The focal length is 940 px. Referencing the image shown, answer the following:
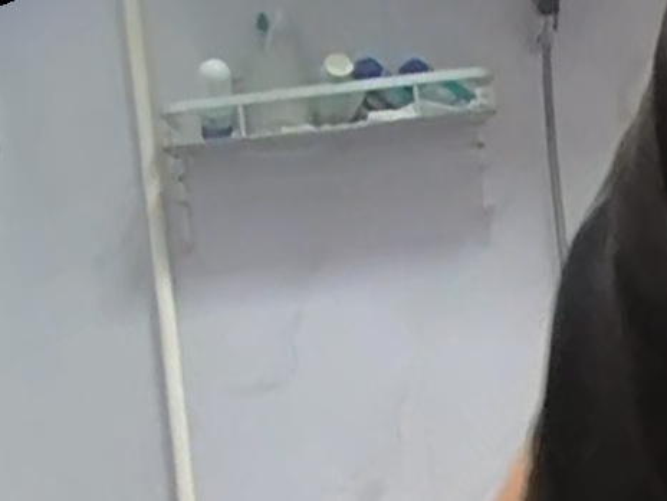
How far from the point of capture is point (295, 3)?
1.132 m

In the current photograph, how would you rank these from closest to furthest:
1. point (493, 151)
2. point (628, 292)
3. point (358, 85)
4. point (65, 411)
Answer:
point (628, 292) < point (358, 85) < point (493, 151) < point (65, 411)

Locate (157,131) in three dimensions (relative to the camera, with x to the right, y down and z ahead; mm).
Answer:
(-210, -142, 1136)

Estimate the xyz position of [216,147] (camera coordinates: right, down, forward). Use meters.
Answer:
(-0.133, -0.117, 1.082)

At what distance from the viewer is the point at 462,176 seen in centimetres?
117.8

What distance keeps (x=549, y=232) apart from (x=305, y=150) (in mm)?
386

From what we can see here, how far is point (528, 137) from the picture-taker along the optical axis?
1.213m

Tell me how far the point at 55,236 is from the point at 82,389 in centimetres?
34.3

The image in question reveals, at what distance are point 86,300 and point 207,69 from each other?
0.380 m

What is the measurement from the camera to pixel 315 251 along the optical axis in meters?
1.120

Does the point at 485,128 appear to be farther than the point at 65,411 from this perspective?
No

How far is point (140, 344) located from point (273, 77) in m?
0.560

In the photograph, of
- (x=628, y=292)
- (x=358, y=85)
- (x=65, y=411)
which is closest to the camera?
(x=628, y=292)

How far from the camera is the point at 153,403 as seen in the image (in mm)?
1545

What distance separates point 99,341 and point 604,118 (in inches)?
29.78

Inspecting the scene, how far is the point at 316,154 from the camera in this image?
1.056m

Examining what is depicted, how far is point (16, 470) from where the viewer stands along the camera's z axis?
1268mm

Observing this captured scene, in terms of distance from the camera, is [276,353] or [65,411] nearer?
[276,353]

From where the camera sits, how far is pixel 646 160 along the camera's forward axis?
0.978 ft

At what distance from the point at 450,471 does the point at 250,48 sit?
614 millimetres

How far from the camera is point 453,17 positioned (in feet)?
3.721

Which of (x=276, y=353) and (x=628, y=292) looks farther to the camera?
(x=276, y=353)

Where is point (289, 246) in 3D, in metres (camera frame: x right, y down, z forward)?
(-0.051, -0.004, 1.102)
